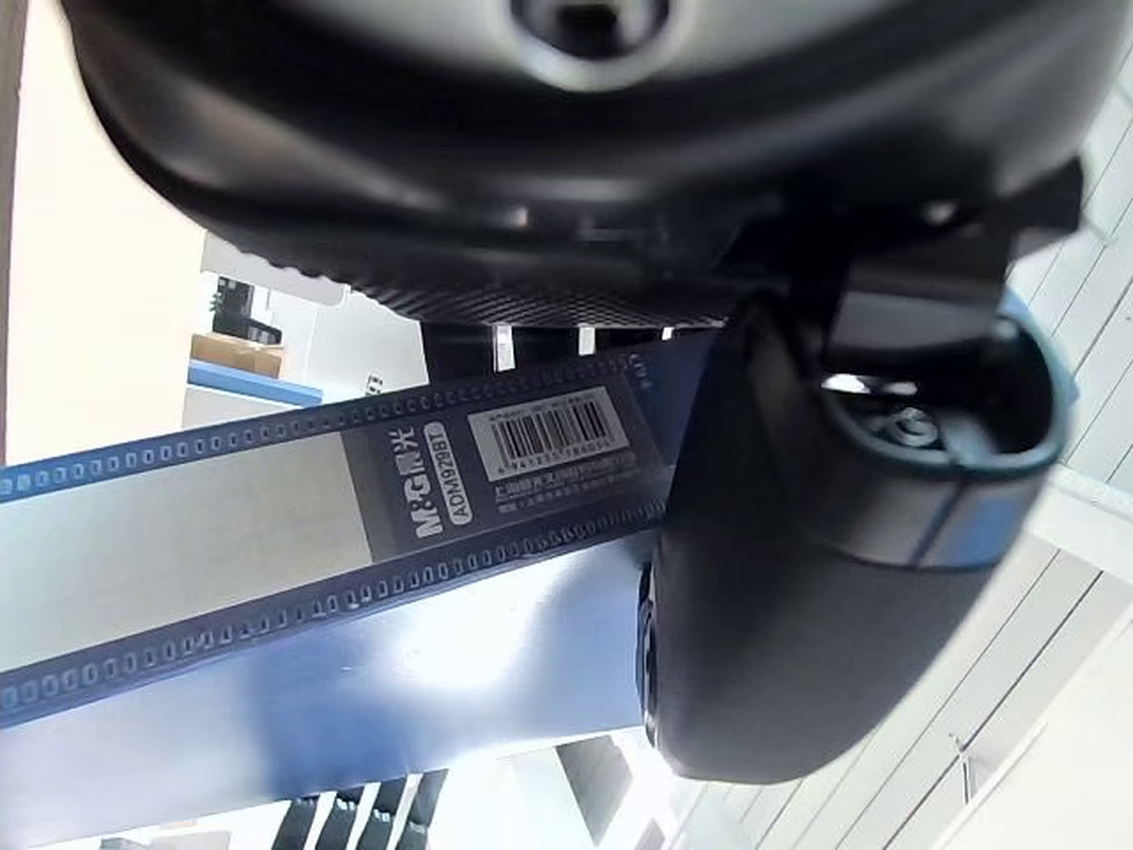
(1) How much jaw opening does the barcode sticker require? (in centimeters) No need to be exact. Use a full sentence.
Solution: A gripper closing on the barcode sticker needs an opening of about 1 cm.
